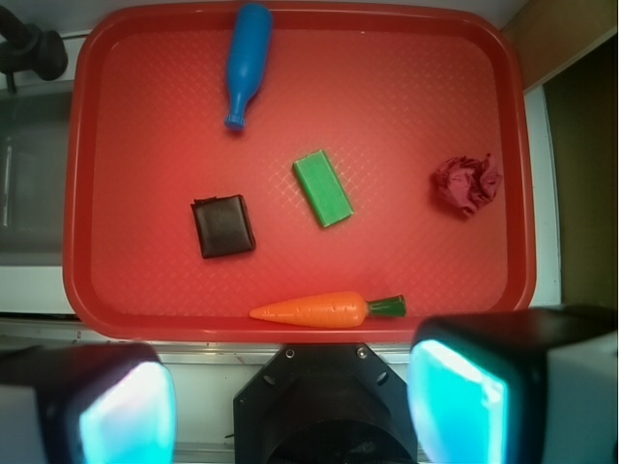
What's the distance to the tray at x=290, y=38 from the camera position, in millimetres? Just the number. 297
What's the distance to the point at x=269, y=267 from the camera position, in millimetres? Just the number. 278
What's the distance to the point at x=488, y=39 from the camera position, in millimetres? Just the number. 296
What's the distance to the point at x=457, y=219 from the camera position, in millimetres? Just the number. 288
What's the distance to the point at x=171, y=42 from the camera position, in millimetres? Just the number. 291
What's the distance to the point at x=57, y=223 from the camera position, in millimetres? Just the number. 277
